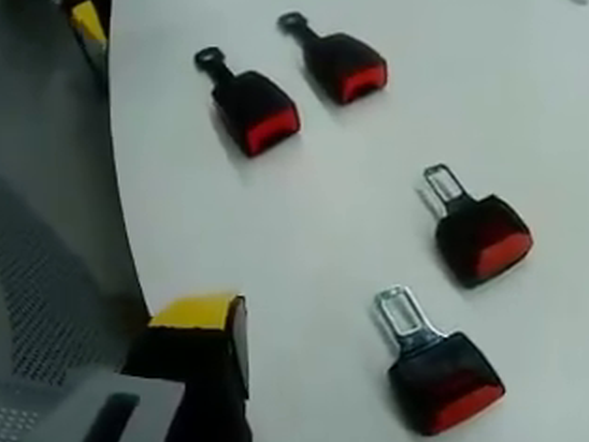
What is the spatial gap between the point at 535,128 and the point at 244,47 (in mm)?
307

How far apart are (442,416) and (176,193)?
0.238m

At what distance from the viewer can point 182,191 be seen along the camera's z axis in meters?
0.307

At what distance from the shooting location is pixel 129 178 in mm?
320

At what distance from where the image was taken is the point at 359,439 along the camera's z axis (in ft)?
0.666

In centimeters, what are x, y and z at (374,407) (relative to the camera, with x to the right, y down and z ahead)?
(3.8, 10.9, 21.1)

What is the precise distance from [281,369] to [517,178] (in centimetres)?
22.2

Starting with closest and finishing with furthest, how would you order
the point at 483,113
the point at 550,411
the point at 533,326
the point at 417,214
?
1. the point at 550,411
2. the point at 533,326
3. the point at 417,214
4. the point at 483,113

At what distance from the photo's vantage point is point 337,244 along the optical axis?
268mm

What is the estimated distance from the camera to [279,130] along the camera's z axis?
0.986 ft

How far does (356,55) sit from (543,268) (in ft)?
0.765

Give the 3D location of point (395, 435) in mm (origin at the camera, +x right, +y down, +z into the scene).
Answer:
(46, 125, 201)

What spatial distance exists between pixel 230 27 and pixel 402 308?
1.183 feet

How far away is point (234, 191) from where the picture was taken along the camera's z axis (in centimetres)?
30.1

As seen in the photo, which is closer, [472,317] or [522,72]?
[472,317]

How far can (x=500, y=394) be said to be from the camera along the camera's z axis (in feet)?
0.603

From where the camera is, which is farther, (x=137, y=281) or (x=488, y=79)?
(x=488, y=79)

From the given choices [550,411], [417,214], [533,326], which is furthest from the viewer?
[417,214]

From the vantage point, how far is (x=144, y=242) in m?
0.288

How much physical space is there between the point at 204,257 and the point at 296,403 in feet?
0.375

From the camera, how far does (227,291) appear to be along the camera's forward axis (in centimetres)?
26.1

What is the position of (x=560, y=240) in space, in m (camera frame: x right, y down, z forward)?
(0.186, 0.022, 0.240)

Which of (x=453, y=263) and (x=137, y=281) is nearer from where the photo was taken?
(x=453, y=263)
